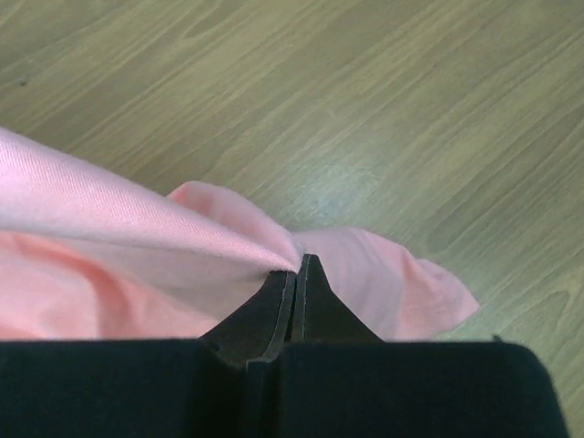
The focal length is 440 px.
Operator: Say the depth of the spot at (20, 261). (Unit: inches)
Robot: approximately 10.3 in
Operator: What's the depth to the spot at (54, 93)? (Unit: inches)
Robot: approximately 11.5 in
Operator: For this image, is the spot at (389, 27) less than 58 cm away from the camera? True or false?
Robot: true
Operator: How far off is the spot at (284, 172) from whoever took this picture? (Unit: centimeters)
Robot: approximately 27.8 cm
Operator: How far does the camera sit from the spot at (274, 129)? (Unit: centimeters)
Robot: approximately 28.3 cm
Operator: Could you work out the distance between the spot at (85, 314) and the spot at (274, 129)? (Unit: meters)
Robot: approximately 0.158 m
